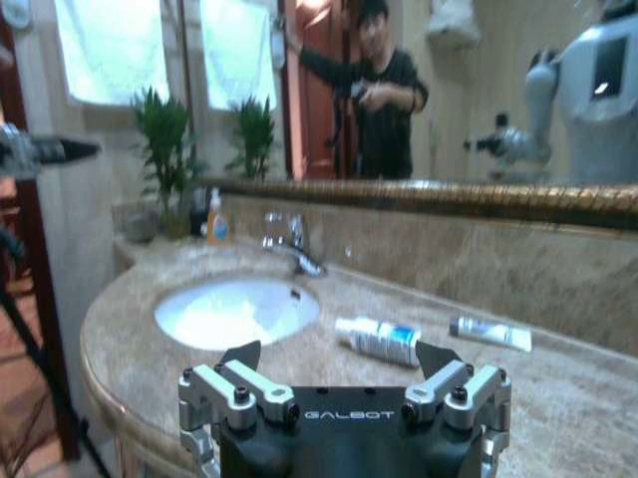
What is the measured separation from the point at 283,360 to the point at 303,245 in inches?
15.56

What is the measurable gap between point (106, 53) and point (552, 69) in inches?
71.35

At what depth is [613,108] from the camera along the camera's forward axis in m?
1.03

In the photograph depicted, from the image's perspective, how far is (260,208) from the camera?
1.20 meters

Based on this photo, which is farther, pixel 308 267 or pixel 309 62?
pixel 309 62

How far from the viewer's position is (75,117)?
1387 mm

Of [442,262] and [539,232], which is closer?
[539,232]

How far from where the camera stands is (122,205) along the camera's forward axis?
152.6 centimetres

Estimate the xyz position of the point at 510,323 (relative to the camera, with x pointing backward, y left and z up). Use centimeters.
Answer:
(-56.0, -32.9, -10.0)

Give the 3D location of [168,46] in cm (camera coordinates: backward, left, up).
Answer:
(-156.1, 74.0, 73.0)

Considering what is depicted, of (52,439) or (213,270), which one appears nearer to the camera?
(213,270)

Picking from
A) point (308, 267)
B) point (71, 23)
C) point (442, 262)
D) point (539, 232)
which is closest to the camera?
point (539, 232)

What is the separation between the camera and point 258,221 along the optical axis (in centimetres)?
122.6

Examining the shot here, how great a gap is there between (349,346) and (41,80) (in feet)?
5.05

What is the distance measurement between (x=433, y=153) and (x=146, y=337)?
2567 millimetres

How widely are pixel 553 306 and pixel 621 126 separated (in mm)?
873

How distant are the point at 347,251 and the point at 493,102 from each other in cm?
263.0

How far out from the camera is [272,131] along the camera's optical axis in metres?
1.59

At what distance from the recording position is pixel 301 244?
87.3cm

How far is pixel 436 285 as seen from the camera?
0.67 meters

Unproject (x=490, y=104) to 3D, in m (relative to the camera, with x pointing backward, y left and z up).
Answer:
(-2.872, -1.511, 0.956)

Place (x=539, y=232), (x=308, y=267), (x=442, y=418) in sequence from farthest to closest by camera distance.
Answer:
(x=308, y=267) → (x=539, y=232) → (x=442, y=418)

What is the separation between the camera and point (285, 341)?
1.856 ft
